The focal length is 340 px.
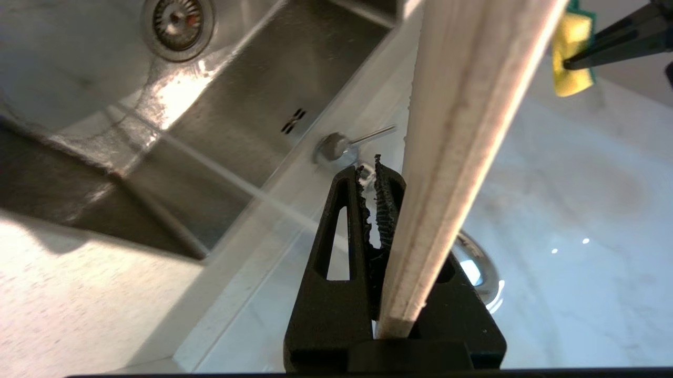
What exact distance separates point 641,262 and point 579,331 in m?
0.157

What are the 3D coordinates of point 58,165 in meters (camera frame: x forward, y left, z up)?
(0.436, 0.360, 0.032)

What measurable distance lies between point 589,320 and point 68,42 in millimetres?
818

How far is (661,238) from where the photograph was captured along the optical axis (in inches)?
21.57

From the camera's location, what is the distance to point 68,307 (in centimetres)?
30.9

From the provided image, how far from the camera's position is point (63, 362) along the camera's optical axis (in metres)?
0.342

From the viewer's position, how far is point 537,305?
528 millimetres

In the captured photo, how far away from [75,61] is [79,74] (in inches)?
0.67

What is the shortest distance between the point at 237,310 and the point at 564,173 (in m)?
0.612

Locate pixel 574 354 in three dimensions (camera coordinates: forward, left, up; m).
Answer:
(0.506, -0.365, -0.252)

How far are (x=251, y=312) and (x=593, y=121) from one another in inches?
27.46

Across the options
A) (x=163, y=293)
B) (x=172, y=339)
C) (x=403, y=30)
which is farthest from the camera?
(x=403, y=30)

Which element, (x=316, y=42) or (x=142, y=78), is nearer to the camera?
(x=142, y=78)

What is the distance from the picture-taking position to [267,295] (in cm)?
57.4

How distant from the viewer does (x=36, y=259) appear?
257mm

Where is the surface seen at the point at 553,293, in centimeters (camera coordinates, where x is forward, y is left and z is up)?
(53.2, -35.0, -16.6)

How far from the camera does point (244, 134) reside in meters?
0.541

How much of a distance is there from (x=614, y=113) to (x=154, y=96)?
2.616ft

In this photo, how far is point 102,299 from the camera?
0.340 m

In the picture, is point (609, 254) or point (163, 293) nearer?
point (163, 293)

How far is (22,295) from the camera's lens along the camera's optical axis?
0.264 metres

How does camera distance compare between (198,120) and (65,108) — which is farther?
(198,120)

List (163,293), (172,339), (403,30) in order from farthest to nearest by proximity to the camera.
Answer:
(403,30), (172,339), (163,293)
